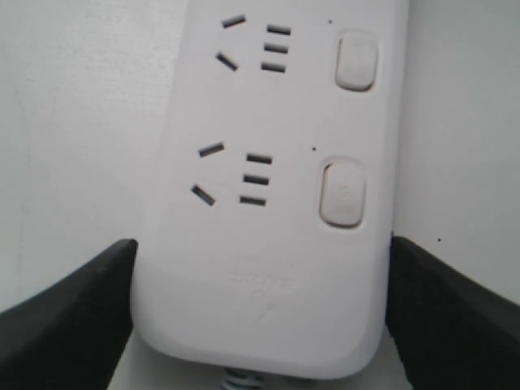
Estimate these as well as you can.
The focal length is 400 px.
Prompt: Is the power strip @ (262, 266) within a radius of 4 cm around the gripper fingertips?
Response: Yep.

